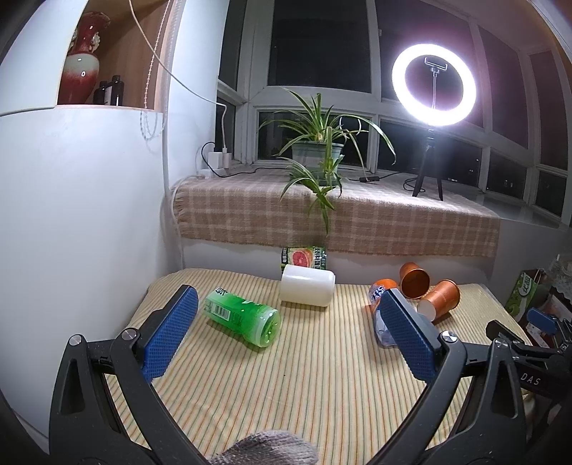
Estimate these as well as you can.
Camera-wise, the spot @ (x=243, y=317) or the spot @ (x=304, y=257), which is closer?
spot @ (x=243, y=317)
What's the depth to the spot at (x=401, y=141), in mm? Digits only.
1099
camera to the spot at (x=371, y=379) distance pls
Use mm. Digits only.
243
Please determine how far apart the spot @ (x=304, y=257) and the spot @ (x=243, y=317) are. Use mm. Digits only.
199
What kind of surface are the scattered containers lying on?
They are lying on a light surface with thin stripes.
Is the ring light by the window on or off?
Switched on
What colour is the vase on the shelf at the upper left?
The vase is a dark red.
